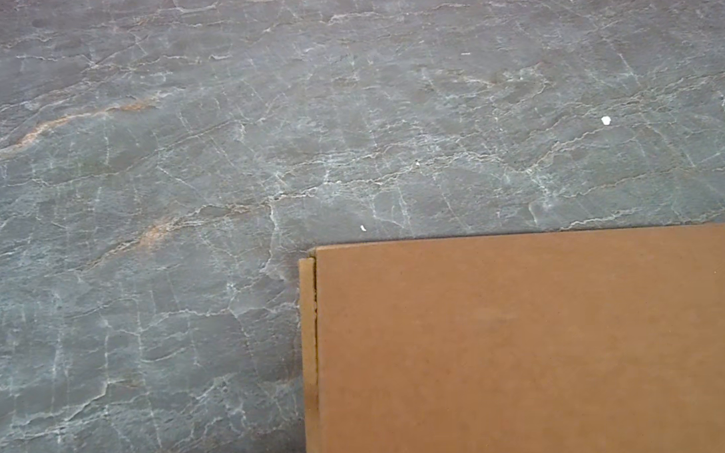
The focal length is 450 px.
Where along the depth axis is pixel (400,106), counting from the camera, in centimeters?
Its depth is about 29.1 centimeters.

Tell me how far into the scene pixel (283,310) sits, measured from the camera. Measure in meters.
Around 0.206 meters.

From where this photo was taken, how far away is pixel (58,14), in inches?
13.0 inches, roughly.

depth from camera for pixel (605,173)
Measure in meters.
About 0.268 meters from the camera.

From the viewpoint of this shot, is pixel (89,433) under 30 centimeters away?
yes

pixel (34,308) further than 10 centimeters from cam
yes

